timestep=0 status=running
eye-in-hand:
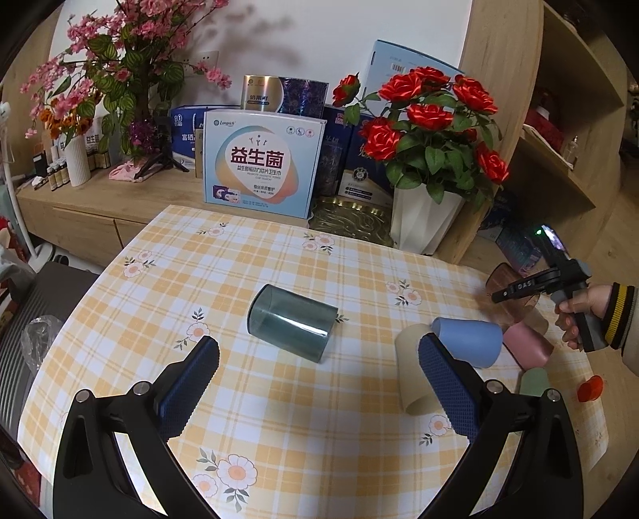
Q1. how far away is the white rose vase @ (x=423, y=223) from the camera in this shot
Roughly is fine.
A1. 19 inches

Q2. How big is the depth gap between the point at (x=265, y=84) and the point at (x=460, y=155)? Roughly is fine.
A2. 7 inches

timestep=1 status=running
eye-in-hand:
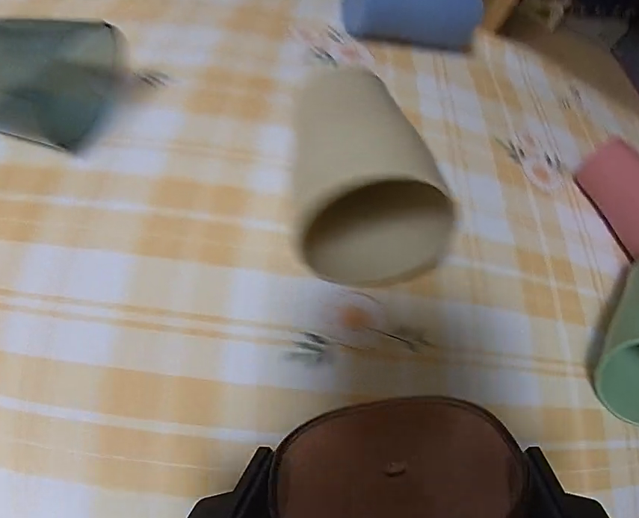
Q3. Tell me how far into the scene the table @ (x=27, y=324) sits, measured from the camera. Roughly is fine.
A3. 7 inches

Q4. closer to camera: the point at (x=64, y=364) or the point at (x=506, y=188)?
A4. the point at (x=64, y=364)

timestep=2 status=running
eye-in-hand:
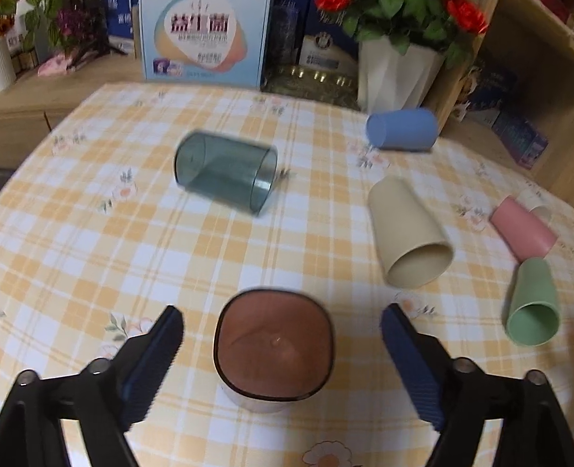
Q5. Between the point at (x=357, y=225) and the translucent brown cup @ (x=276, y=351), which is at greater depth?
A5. the point at (x=357, y=225)

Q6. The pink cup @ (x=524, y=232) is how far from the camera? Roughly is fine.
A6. 12 inches

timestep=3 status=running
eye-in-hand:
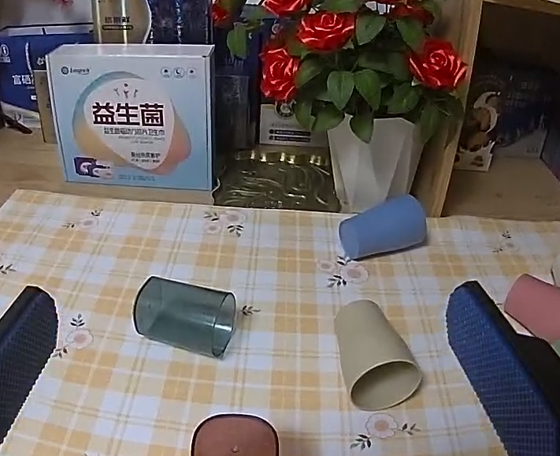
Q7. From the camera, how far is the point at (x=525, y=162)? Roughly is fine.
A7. 38 inches

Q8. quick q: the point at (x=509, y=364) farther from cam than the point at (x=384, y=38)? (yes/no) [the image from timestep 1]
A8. no

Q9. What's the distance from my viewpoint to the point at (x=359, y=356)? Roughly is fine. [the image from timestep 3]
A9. 17 inches

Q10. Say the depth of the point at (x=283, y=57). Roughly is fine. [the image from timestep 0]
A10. 22 inches

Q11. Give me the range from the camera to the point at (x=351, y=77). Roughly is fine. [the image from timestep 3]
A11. 22 inches

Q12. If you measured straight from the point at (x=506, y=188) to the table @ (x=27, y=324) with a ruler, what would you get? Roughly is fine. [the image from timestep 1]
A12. 12 inches

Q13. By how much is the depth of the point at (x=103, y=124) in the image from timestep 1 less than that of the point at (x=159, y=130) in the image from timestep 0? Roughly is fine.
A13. 14 inches

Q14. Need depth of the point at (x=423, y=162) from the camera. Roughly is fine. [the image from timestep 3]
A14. 30 inches

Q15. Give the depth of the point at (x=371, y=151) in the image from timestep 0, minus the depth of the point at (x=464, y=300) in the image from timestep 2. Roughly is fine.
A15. 5 inches

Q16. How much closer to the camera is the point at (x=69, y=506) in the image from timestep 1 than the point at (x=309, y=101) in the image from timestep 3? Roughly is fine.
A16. 19 inches

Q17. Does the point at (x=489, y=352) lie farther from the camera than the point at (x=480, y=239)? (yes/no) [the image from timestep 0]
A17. no

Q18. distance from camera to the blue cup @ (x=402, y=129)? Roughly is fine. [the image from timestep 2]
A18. 15 inches

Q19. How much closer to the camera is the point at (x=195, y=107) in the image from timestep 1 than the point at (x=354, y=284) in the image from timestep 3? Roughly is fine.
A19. 14 inches

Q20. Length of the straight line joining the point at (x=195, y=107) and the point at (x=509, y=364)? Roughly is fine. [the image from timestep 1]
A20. 9 inches

